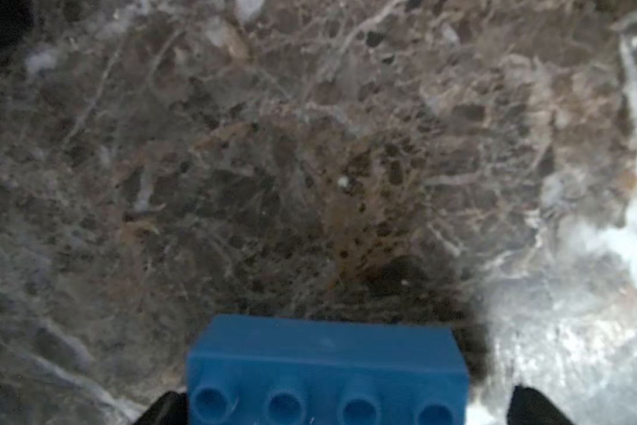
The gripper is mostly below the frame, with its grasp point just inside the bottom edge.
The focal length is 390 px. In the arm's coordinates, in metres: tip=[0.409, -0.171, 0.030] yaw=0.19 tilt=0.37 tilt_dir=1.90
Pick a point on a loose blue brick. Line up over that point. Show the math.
Loose blue brick: pixel (327, 414)
Spot straight below the gripper: (344, 405)
Gap right in the picture ≈ -0.003 m
Gap up in the picture ≈ 0.006 m (measured in the arm's xy plane; from this camera angle, the point appears below the landing spot)
Picture right, in the arm's axes = (cos(yaw), sin(yaw)) = (cos(0.19), sin(0.19)) = (0.982, 0.189)
Picture up, in the arm's axes = (-sin(yaw), cos(yaw)) = (-0.189, 0.982)
Move = gap right · picture right + gap up · picture up = -0.003 · (0.982, 0.189) + 0.006 · (-0.189, 0.982) = (-0.004, 0.005) m
Goal = tip + move = (0.409, -0.171) + (-0.004, 0.005) = (0.405, -0.166) m
Length of the move = √((-0.004)² + 0.005²) = 0.006 m
Already lined up (within 0.02 m)? 0.006 < 0.02, so yes
